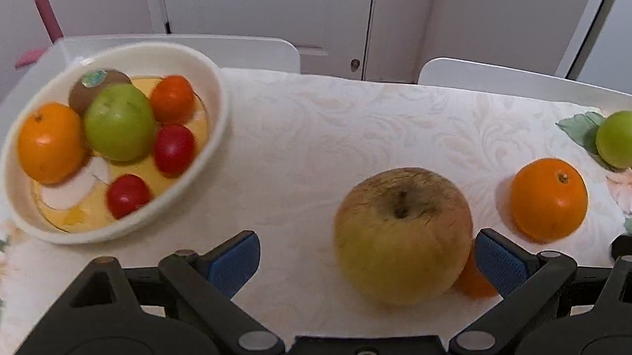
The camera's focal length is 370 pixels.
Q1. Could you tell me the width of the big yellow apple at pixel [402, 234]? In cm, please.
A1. Width-wise, the big yellow apple at pixel [402, 234] comes in at 6.7 centimetres.

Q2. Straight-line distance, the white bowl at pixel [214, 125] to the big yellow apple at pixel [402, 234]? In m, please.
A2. The big yellow apple at pixel [402, 234] lies at a distance from the white bowl at pixel [214, 125] of about 0.156 metres.

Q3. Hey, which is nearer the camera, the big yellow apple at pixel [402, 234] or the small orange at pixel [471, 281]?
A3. In the depth comparison of the big yellow apple at pixel [402, 234] and the small orange at pixel [471, 281], the closer one is the big yellow apple.

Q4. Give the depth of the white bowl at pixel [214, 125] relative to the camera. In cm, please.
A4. Seen from the camera, the white bowl at pixel [214, 125] lies at a depth of 24.1 centimetres.

